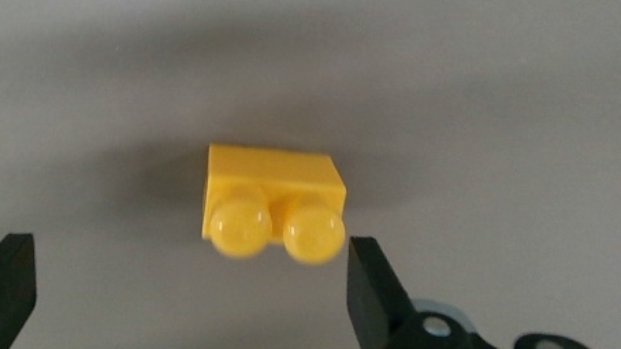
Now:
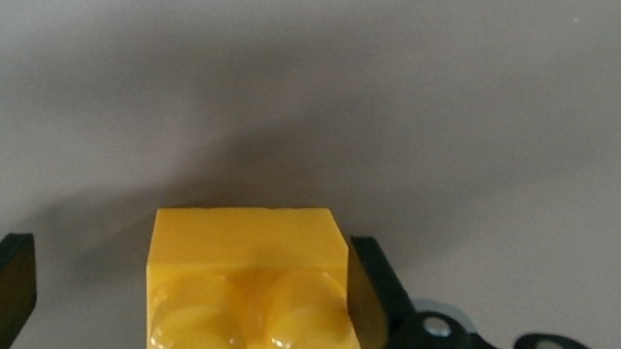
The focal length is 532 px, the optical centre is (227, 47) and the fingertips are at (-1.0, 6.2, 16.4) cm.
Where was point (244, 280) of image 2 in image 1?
[271, 191]
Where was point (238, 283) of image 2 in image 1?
[268, 193]
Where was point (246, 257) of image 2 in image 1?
[274, 177]
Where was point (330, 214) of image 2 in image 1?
[331, 160]
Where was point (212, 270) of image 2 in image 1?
[251, 182]
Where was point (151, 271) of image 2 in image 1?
[211, 179]
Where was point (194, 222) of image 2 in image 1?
[237, 153]
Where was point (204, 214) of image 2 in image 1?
[243, 149]
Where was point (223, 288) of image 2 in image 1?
[258, 194]
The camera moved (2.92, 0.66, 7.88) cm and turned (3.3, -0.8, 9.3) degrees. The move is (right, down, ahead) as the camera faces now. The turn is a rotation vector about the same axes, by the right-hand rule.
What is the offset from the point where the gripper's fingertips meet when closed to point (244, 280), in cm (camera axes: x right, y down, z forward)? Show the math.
Match in image 1: (271, 191)
Lens distortion: small
With the camera's turn undone = (271, 191) rotated by (-3.3, 0.8, -9.3) degrees = (305, 215)
Shift in y = 215 - 280 = -65 px
Pixels from centre = 215 - 47 = 168 px
Depth = (focal length * move down - pixels from centre * move ahead) / shift = (532 * 0.66 - 168 * 7.88) / (-65) = (351.12 - 1323.84) / (-65) = -972.72 / (-65) = 15.0 cm
Right of the camera = (x - centre x) * depth / focal length = (244 - 227) * 15.0 / 532 = 0.5 cm
Down from the camera = (y - centre y) * depth / focal length = (280 - 47) * 15.0 / 532 = 6.6 cm
Offset = (right, down, depth) - fingertips = (0.5, 6.6, 15.0) - (-1.0, 6.2, 16.4) = (1.5, 0.4, -1.4) cm
Is that point where the fingertips would close? yes
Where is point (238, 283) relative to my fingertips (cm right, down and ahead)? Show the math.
Match in image 1: (268, 193)
Lens distortion: small
With the camera's turn undone = (268, 193) rotated by (-3.3, 0.8, -9.3) degrees = (302, 217)
Shift in y = 217 - 283 = -66 px
Pixels from centre = 217 - 47 = 170 px
Depth = (focal length * move down - pixels from centre * move ahead) / shift = (532 * 0.66 - 170 * 7.88) / (-66) = (351.12 - 1339.6) / (-66) = -988.48 / (-66) = 15.0 cm
Right of the camera = (x - centre x) * depth / focal length = (238 - 227) * 15.0 / 532 = 0.3 cm
Down from the camera = (y - centre y) * depth / focal length = (283 - 47) * 15.0 / 532 = 6.7 cm
Offset = (right, down, depth) - fingertips = (0.3, 6.7, 15.0) - (-1.0, 6.2, 16.4) = (1.3, 0.5, -1.4) cm
Is that point where the fingertips would close? yes
